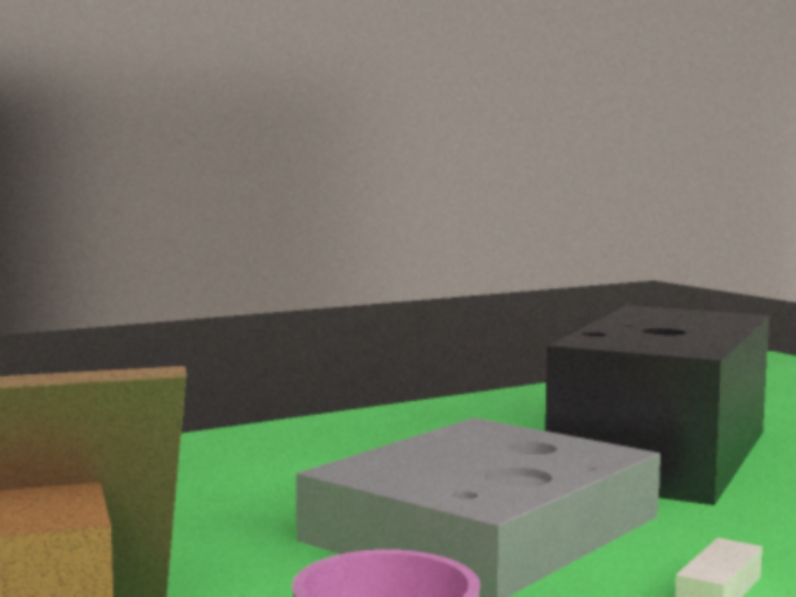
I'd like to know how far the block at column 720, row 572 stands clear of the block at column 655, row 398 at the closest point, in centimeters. 8.9 cm
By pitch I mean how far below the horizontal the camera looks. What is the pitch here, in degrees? 8°
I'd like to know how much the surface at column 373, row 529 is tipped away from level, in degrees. 90°
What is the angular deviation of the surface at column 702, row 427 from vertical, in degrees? 0°
